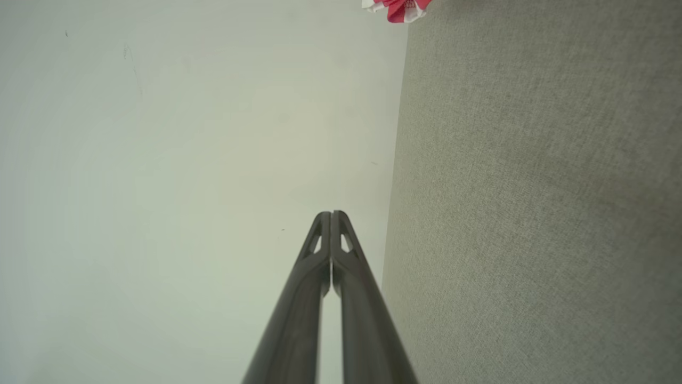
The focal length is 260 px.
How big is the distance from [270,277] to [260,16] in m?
0.317

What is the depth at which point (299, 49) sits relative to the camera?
30.7 cm

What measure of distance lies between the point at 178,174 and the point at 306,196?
0.150 metres

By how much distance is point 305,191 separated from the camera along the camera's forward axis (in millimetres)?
322

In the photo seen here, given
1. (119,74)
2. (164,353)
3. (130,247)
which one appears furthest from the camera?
(164,353)

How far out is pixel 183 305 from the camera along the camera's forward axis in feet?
1.160

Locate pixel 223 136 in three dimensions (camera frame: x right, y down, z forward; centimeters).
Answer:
(-13.5, -8.5, 29.4)

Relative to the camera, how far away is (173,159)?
29.5cm

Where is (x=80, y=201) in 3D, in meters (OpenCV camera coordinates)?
(-0.316, -0.012, 0.302)

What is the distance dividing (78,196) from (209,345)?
0.264 m

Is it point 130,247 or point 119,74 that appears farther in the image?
point 130,247

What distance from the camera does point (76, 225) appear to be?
1.034 feet

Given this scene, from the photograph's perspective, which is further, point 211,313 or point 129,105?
point 211,313

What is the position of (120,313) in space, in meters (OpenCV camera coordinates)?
(-0.309, 0.141, 0.351)

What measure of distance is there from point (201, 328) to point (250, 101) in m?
0.316

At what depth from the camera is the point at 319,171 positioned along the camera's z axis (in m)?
0.320

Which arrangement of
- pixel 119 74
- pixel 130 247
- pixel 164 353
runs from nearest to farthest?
pixel 119 74
pixel 130 247
pixel 164 353

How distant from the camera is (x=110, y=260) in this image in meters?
0.323

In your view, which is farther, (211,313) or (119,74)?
(211,313)

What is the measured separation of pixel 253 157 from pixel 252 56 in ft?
0.356

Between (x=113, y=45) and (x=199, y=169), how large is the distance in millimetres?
163

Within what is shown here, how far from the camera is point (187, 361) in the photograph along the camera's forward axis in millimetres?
413

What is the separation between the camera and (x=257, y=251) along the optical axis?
1.117 feet
